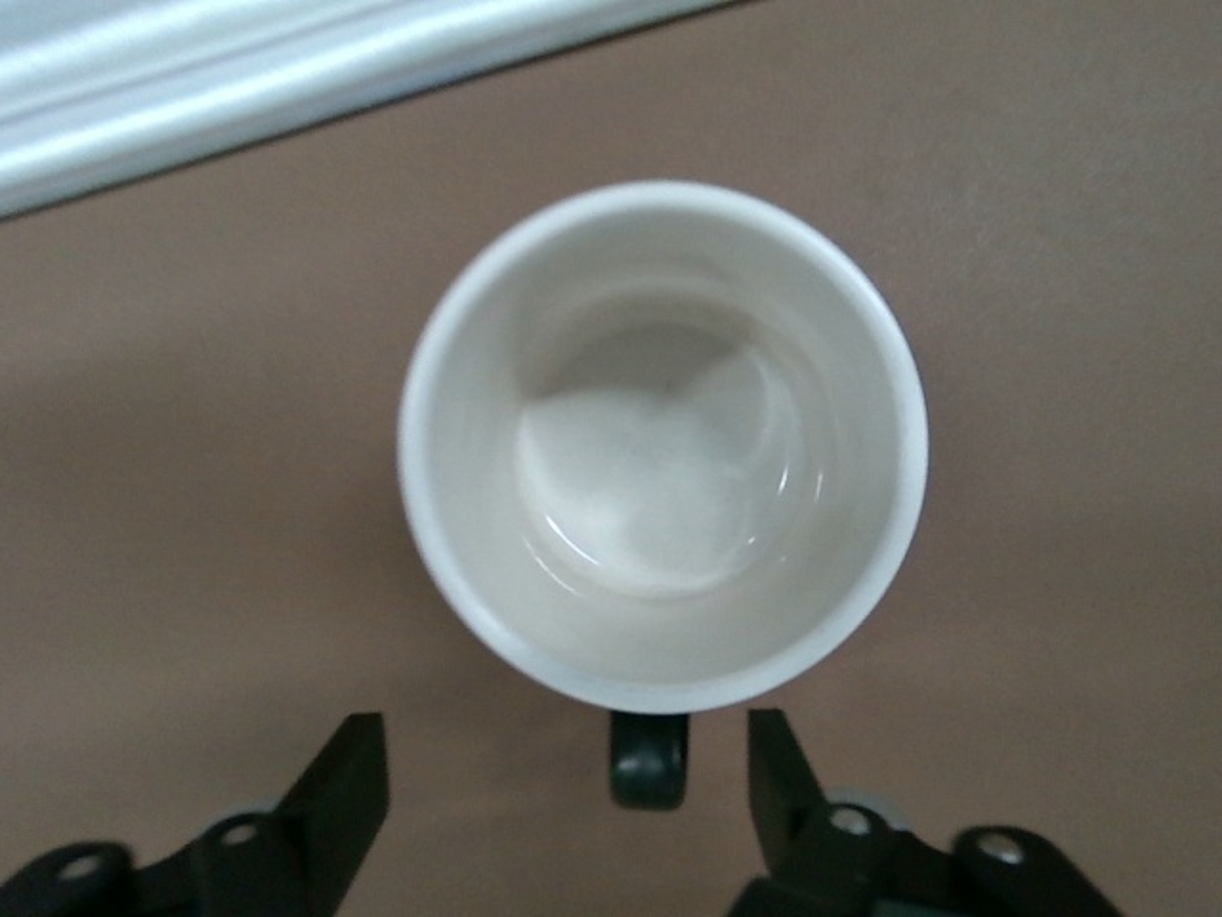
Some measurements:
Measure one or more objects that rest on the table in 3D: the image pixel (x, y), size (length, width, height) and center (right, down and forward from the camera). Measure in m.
1. white mug: [663, 446]; [0.106, 0.103, 0.066]; [0.014, -0.003, 0.178] m

